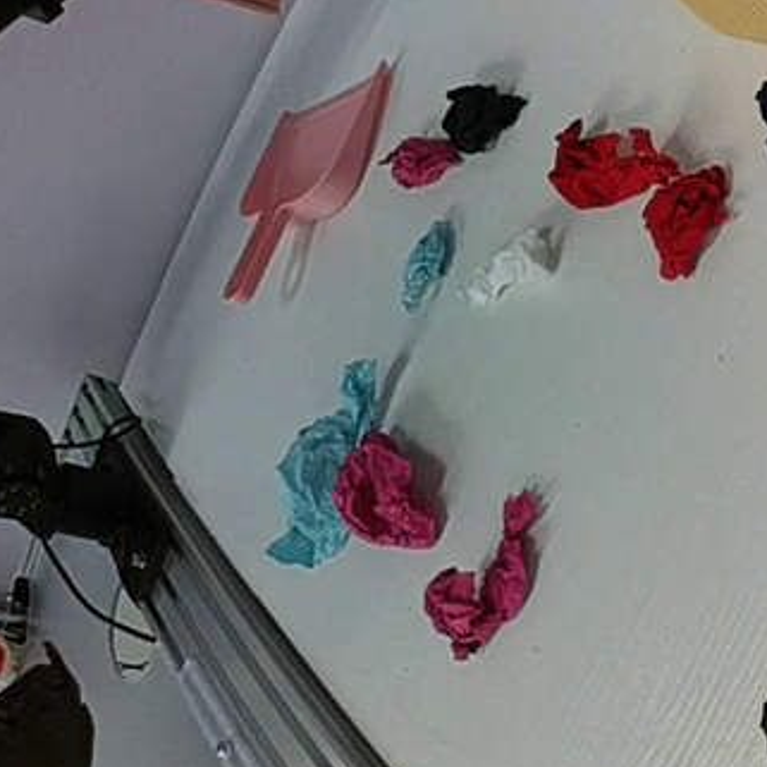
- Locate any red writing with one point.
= not found
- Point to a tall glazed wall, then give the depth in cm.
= not in frame
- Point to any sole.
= can't see any sole
